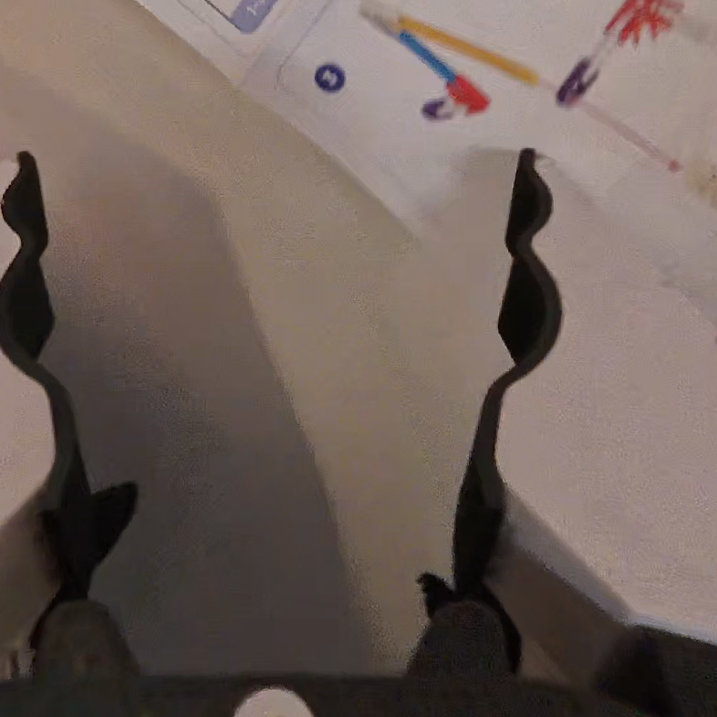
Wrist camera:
How far away from the viewer does the surface at (x=11, y=408) sit?
Looks like 7.7 centimetres.
Estimate the camera's range to the surface at (x=209, y=181).
The depth is 23.2 centimetres.
Which sits further from the lens, the surface at (x=102, y=323) or the surface at (x=25, y=211)?
I think the surface at (x=102, y=323).
Depth estimate for the surface at (x=40, y=527), please.
About 7.0 centimetres from the camera.
Give me the direct distance from the surface at (x=300, y=605) to the surface at (x=40, y=527).
The distance is about 16.0 centimetres.
